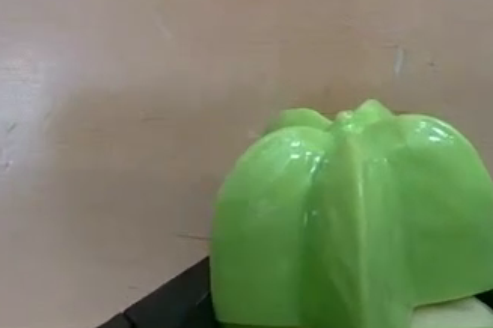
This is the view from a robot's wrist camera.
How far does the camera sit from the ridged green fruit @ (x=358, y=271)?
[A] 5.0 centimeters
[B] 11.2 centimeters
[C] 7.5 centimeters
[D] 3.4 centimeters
C
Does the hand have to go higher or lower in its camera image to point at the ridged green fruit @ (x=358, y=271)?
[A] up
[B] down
A
